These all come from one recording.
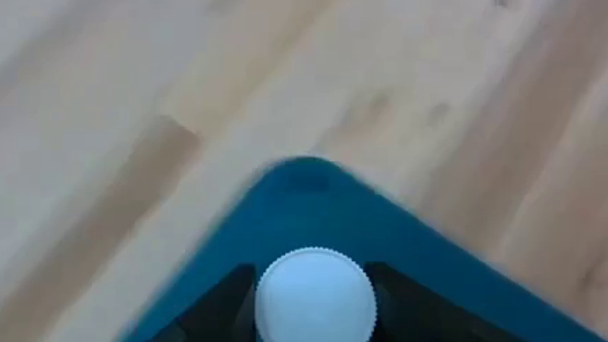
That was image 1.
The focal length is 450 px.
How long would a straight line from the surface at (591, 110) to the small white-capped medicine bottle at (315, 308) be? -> Around 0.186 m.
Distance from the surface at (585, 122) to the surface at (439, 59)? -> Around 0.071 m.
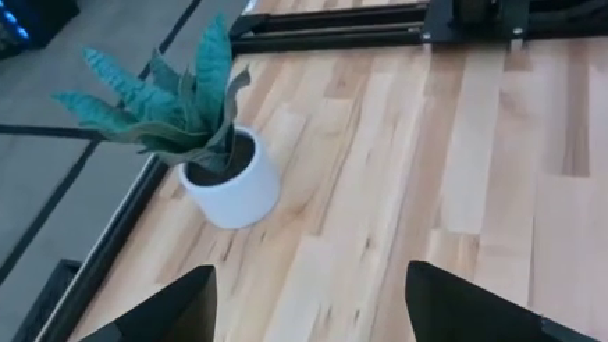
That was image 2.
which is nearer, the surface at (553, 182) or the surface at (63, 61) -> The surface at (553, 182).
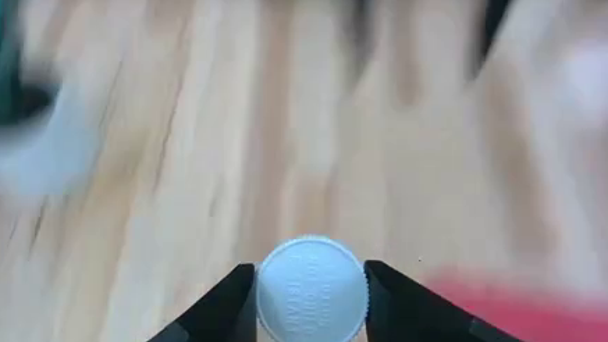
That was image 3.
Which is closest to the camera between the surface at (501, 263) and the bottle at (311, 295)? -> The bottle at (311, 295).
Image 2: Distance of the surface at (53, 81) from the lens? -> Around 2.768 m.
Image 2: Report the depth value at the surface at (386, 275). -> Around 0.436 m.
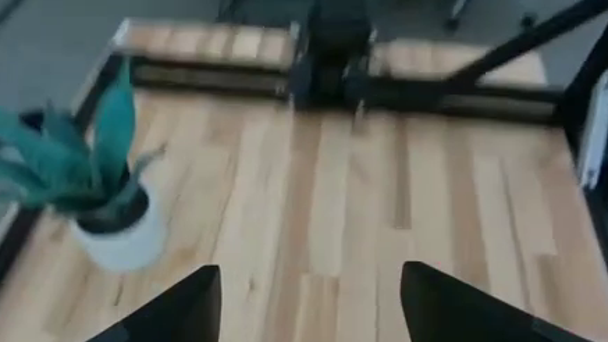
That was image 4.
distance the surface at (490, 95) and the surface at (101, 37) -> Around 2.121 m.
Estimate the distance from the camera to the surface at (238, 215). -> Around 0.590 m.
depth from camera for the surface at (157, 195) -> Around 0.602 m.
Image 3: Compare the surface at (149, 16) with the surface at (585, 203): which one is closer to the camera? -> The surface at (585, 203).
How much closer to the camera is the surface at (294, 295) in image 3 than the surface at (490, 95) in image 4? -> 0.645 m.
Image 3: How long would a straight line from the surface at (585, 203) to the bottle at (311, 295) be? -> Around 0.381 m.
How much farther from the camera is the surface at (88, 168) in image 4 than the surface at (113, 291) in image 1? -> 0.249 m.
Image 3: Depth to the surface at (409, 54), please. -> Around 0.503 m.
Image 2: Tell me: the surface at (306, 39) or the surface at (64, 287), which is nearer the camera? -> The surface at (306, 39).
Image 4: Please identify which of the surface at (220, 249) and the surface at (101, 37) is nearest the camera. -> The surface at (220, 249).
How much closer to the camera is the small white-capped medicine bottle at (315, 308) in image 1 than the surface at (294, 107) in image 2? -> 0.543 m.
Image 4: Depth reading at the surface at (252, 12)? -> Around 2.251 m.
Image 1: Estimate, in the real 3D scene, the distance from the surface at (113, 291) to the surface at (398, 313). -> Around 0.150 m.
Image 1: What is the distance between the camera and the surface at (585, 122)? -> Around 0.212 m.
